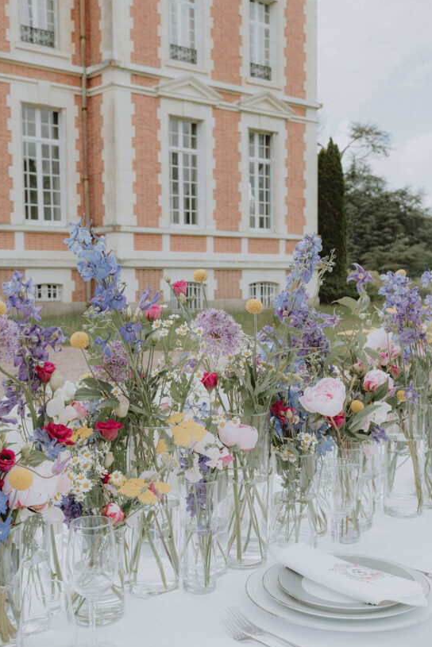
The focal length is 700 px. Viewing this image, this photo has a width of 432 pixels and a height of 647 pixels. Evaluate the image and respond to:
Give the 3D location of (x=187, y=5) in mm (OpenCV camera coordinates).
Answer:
(-526, -5828, 13102)

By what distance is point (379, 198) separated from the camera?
88.2ft

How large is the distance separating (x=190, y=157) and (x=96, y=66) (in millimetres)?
2275

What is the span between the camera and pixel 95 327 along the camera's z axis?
1.11m

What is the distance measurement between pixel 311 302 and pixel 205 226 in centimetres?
1186

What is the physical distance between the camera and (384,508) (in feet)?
5.00

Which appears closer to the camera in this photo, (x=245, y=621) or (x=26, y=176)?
(x=245, y=621)

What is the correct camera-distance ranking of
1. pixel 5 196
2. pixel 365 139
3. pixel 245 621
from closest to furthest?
pixel 245 621
pixel 5 196
pixel 365 139

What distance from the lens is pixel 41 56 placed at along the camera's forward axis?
11.7 m

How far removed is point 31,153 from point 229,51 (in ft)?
14.1

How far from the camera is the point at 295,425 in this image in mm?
1290

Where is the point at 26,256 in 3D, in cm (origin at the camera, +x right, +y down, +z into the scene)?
(-307, -109, 1151)

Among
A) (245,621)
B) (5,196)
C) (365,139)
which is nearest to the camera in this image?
(245,621)

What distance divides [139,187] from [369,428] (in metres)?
11.1

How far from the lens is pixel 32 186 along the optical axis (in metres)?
12.0

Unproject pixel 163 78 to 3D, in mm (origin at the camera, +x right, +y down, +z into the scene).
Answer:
(-903, -4258, 12422)

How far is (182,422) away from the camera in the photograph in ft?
3.46

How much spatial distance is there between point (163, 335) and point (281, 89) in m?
13.8

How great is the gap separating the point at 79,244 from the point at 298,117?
14060 millimetres

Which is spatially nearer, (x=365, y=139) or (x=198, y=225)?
(x=198, y=225)

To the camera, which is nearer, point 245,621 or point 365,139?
point 245,621

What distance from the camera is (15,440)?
1.04m

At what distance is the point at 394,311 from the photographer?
1560 mm
